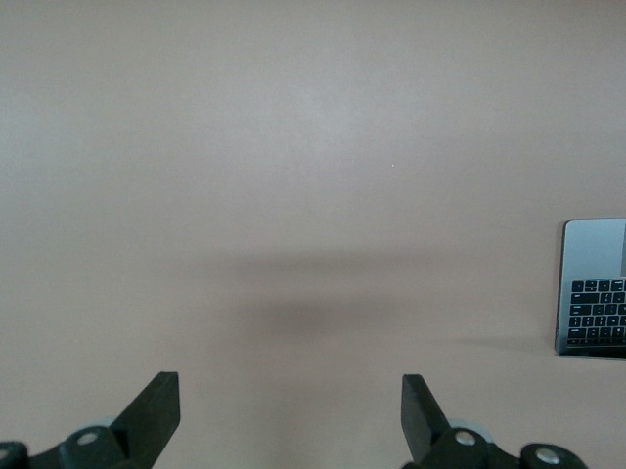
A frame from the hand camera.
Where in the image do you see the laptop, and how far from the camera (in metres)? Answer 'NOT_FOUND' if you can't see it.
(596, 285), 0.556 m
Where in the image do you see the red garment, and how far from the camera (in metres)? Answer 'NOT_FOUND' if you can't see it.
NOT_FOUND
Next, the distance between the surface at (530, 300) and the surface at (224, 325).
0.466 m
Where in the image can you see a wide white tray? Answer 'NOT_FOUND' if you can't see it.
NOT_FOUND
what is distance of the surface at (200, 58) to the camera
0.519 m
